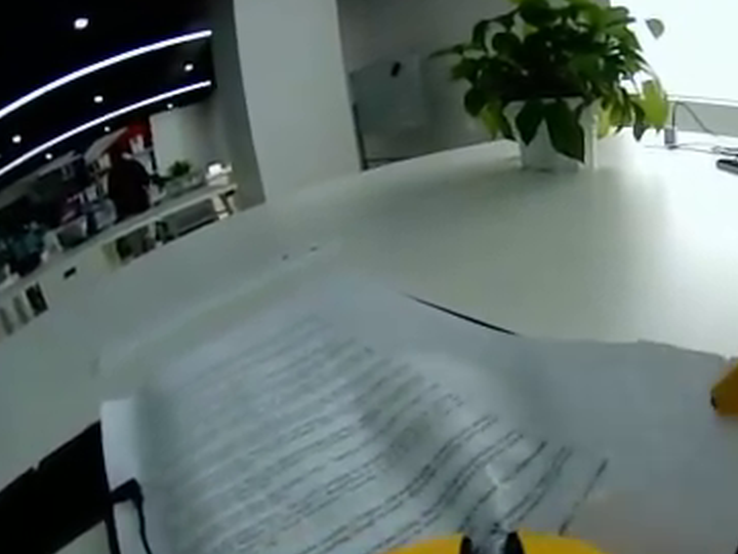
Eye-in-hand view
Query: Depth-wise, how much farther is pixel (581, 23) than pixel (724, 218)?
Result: 8.8 in
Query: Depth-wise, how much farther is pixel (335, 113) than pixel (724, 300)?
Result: 105.3 in
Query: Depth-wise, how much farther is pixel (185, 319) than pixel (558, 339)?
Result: 7.3 in
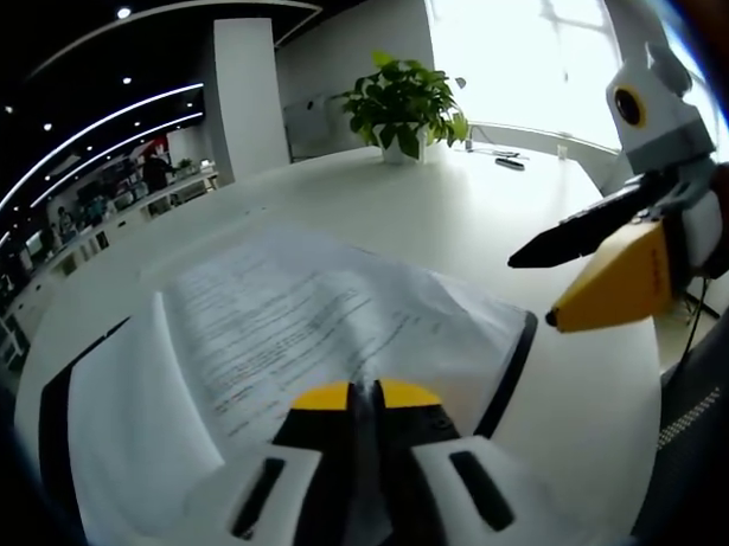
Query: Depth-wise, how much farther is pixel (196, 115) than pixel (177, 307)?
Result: 161.0 in
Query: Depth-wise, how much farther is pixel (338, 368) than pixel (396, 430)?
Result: 2.4 in
